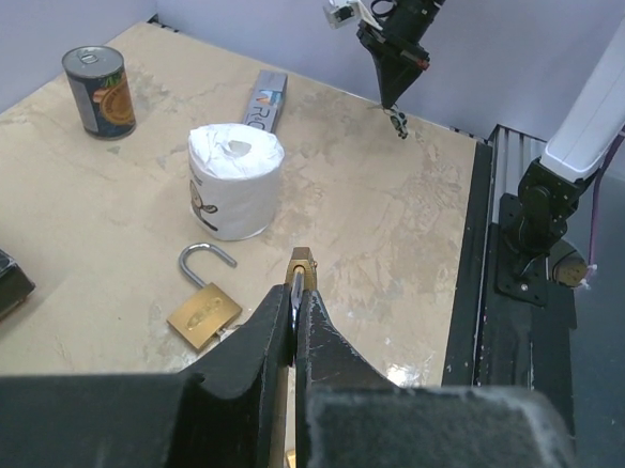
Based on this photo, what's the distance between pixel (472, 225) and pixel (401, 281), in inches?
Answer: Taking depth into account, pixel (472, 225) and pixel (401, 281) are 6.7 inches apart.
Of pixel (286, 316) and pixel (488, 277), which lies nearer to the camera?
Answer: In the comparison between pixel (286, 316) and pixel (488, 277), the closer to the camera is pixel (286, 316).
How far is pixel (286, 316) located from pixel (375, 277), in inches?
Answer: Between pixel (286, 316) and pixel (375, 277), the distance is 17.3 inches.
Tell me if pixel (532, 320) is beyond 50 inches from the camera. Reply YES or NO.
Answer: NO.
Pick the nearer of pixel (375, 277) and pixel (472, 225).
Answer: Comparing pixel (375, 277) and pixel (472, 225), the smaller distance from the camera belongs to pixel (375, 277).
